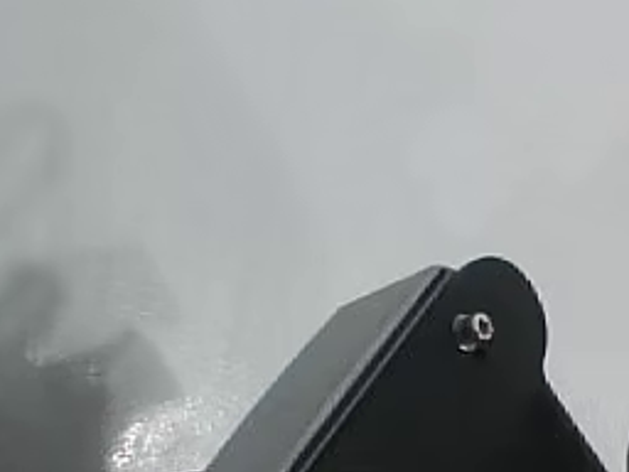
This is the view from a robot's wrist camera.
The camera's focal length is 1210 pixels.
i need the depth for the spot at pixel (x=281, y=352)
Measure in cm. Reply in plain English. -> Maybe 37.2 centimeters.
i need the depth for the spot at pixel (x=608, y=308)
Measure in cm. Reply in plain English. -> Maybe 46.3 centimeters.
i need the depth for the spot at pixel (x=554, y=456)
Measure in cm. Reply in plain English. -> Maybe 21.2 centimeters.
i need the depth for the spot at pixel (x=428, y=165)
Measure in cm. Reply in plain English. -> Maybe 41.7 centimeters.
